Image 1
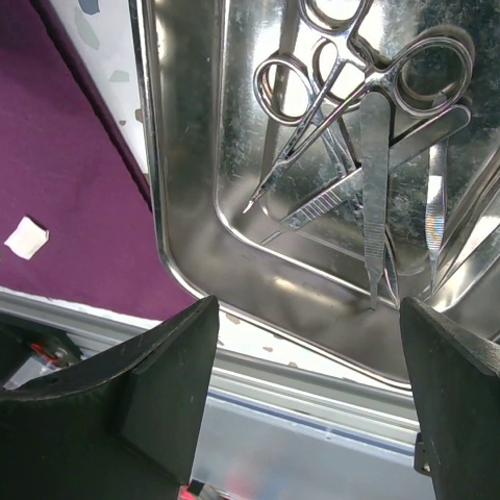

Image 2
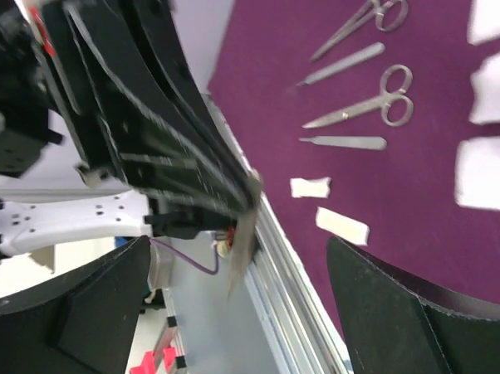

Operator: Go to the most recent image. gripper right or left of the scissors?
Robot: left
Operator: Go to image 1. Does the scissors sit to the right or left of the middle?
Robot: right
